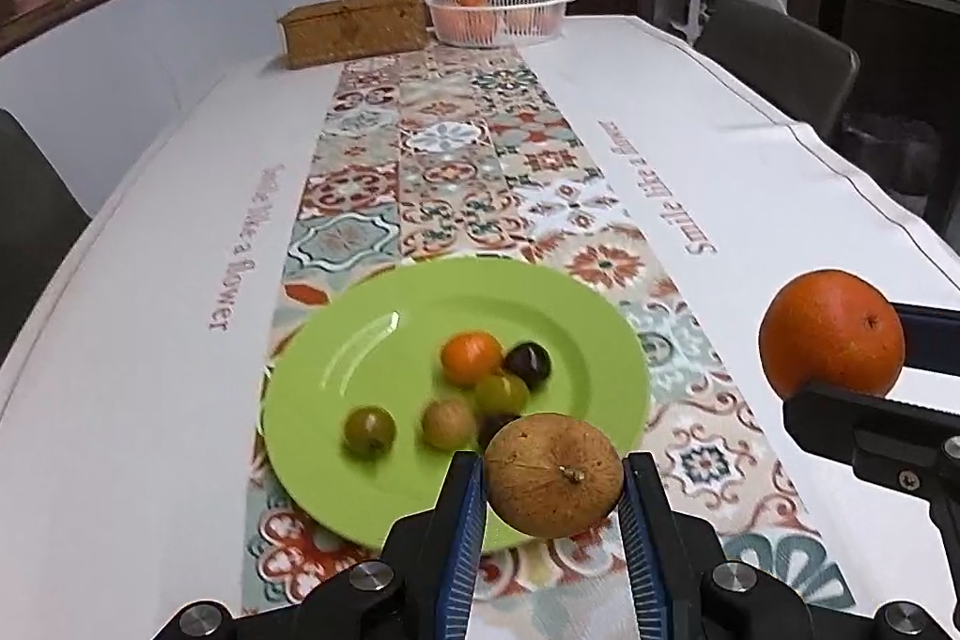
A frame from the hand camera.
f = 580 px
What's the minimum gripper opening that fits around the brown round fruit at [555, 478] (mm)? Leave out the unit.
27
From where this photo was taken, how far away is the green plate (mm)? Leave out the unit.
354
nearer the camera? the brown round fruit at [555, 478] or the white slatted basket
brown round fruit
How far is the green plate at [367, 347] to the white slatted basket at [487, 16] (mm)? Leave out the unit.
739
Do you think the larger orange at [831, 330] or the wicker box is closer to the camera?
larger orange
